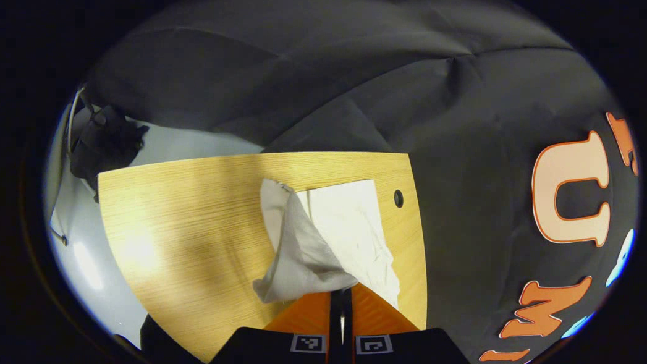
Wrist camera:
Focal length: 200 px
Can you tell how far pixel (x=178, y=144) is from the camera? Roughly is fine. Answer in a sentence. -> The distance from the camera to pixel (x=178, y=144) is 77 cm.
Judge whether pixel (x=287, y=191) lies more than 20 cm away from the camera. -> Yes.
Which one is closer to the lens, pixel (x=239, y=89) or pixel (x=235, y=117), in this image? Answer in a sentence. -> Depth-wise, of pixel (x=239, y=89) and pixel (x=235, y=117), the nearer is pixel (x=239, y=89).
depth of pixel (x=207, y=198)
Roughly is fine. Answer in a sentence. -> From the viewpoint of this photo, pixel (x=207, y=198) is 24 cm away.
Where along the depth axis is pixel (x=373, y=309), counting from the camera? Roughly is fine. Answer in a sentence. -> The depth of pixel (x=373, y=309) is 8 cm.
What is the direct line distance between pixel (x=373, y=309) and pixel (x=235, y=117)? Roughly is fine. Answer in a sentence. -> The real-world distance between pixel (x=373, y=309) and pixel (x=235, y=117) is approximately 84 cm.
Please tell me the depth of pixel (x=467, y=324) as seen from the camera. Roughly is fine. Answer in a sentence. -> Pixel (x=467, y=324) appears at a camera distance of 39 cm.
